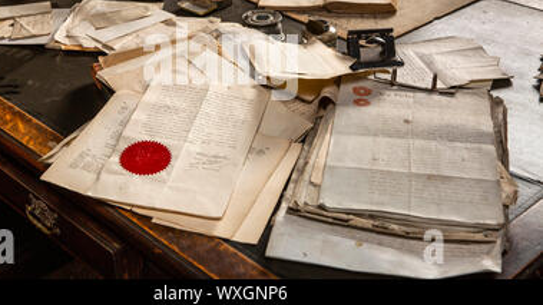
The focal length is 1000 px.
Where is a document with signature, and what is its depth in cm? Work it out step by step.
Location: (184, 148)
Edges: (106, 199), (267, 92)
Size in the image = √((267 − 106)² + (199 − 92)²) = 193 px
True size ≈ 33.8 cm
Distance = focal length × true size / size in the image = 1000 × 33.8 / 193 = 175.1 cm
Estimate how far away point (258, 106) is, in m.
1.839
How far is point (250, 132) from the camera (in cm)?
178.2
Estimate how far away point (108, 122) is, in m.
1.819
